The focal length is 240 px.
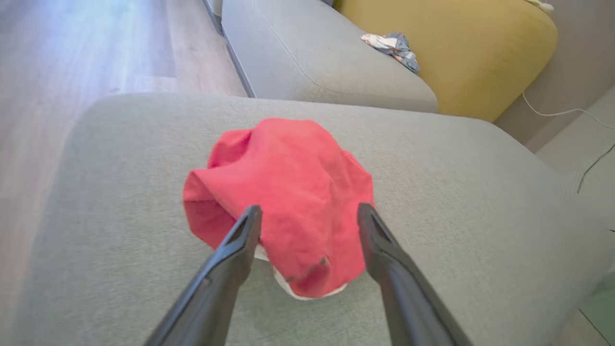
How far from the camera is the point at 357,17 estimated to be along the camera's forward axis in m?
1.247

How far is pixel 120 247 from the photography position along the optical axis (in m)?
0.209

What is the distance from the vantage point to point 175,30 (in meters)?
1.386

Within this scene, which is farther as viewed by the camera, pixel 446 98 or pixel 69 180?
pixel 446 98

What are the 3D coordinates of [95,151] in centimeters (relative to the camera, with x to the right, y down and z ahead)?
(-24.8, -2.4, 27.5)

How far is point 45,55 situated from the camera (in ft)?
3.008

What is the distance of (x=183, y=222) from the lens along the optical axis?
23.4cm

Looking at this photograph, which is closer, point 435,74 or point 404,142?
point 404,142

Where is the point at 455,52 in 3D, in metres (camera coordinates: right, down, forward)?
(0.539, -0.434, 0.852)

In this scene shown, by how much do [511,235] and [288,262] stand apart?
0.410 meters

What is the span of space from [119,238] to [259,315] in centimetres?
14.5

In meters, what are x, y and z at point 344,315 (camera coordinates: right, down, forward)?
(0.034, 0.130, 0.215)

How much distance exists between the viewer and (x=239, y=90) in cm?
112.8

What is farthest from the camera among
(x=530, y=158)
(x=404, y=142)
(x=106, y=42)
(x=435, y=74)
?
(x=106, y=42)

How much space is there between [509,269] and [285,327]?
1.049ft

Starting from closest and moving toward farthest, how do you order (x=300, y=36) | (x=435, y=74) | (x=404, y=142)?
(x=404, y=142) → (x=300, y=36) → (x=435, y=74)

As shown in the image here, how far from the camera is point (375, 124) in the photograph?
48.1 cm

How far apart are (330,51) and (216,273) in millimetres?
804

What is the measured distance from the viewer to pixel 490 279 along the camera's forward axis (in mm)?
297

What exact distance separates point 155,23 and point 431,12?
1.491 metres

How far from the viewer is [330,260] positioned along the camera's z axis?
0.148 m

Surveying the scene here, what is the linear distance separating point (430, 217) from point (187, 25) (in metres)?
1.776

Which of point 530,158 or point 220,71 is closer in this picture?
point 530,158
